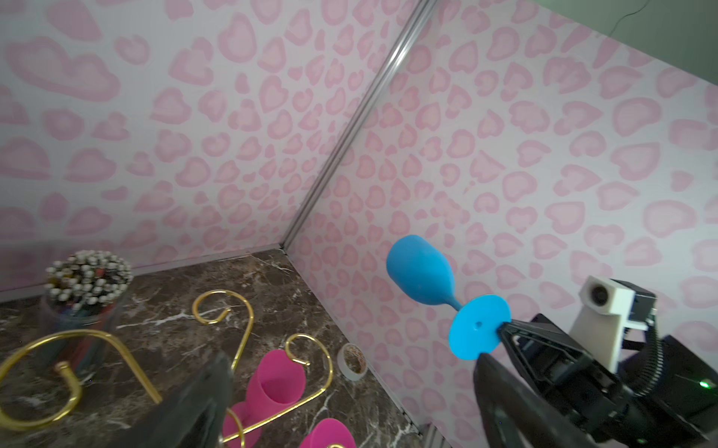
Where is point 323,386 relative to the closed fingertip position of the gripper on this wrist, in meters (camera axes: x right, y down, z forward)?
(-0.063, 0.323, 0.523)

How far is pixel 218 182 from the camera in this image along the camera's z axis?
0.603 m

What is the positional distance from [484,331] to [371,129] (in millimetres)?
654

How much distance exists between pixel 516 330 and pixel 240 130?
593 millimetres

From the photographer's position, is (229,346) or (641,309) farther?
(229,346)

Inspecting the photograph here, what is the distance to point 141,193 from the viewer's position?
0.495 metres

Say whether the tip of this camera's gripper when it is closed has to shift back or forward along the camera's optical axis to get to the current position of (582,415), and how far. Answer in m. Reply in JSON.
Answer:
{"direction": "forward", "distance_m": 0.150}

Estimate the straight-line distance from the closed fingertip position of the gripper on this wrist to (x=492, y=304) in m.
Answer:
0.226

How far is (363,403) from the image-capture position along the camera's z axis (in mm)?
656

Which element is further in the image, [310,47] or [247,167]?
[247,167]

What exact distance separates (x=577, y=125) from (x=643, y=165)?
140 mm

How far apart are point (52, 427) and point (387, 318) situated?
706 millimetres

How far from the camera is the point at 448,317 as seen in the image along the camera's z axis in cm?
71.7

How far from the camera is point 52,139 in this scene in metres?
0.360

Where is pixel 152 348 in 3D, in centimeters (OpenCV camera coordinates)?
(-37.7, 22.2, 48.0)

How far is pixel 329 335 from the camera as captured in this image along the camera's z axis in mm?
757

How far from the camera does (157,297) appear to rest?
552mm

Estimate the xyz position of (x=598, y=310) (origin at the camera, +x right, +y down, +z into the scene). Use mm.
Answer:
(261, 85, 262)

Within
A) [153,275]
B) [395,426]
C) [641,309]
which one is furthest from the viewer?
[395,426]

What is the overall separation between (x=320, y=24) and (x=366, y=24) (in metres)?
0.138

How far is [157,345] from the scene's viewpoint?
1.600 feet

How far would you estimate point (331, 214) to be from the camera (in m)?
0.888

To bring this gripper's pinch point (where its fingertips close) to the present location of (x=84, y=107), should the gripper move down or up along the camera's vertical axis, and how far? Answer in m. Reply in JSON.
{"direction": "up", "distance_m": 0.209}

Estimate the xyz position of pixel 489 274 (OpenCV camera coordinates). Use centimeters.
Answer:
(37.0, 12.5, 66.1)

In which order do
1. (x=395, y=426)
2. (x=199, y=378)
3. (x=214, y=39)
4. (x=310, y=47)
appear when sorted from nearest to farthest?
(x=199, y=378)
(x=214, y=39)
(x=310, y=47)
(x=395, y=426)

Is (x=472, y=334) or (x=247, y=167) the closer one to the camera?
(x=472, y=334)

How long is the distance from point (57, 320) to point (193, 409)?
42.8cm
